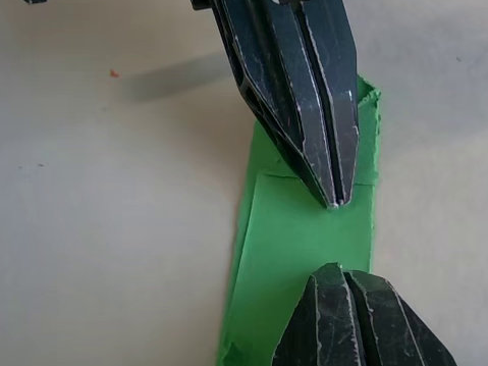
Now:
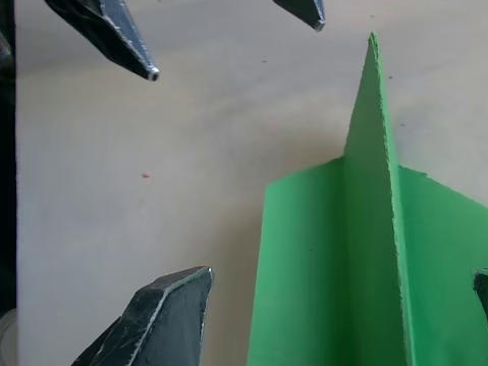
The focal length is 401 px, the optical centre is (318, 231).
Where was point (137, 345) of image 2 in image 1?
on the gripper
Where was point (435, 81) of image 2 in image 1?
out of view
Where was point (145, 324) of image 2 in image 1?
on the gripper
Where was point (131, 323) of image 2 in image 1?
on the gripper
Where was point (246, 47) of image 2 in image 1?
out of view
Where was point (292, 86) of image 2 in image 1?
out of view
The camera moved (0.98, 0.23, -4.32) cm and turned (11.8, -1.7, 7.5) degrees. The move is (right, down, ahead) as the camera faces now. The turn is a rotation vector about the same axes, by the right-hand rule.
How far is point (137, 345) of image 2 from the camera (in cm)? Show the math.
Same point in image 1: it moves with the camera, so can't triangulate
Depth by eye ~ 6.4 cm
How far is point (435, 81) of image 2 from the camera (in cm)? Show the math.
Same point in image 1: out of view, so can't triangulate
Depth by eye ~ 18.7 cm
